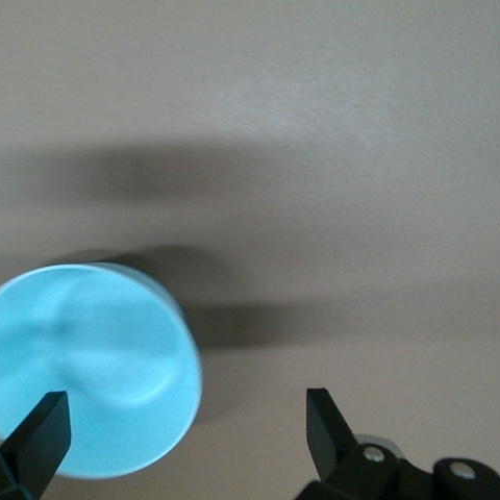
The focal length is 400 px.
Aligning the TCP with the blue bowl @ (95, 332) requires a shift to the left.
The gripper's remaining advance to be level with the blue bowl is 8.7 cm.
